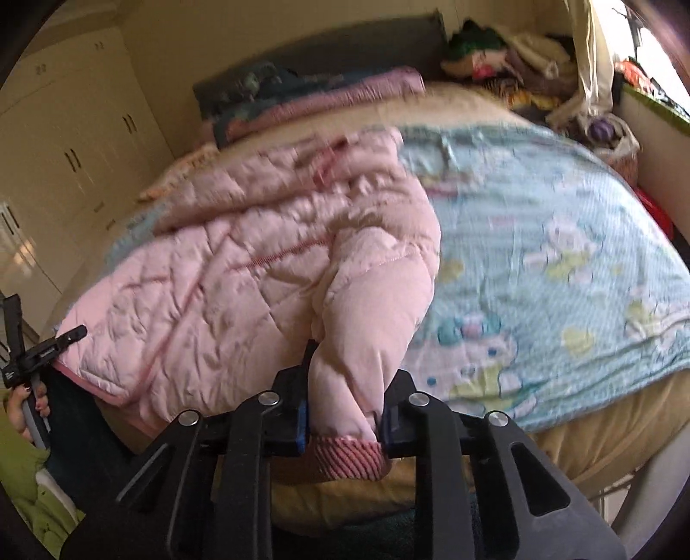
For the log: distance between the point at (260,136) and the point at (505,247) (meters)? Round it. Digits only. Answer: 1.26
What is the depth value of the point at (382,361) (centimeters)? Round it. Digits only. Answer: 8
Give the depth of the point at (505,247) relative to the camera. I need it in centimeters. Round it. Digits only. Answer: 23
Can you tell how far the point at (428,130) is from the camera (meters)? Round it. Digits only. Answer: 0.51
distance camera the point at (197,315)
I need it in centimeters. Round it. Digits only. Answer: 24
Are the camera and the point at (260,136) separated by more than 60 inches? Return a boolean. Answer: false
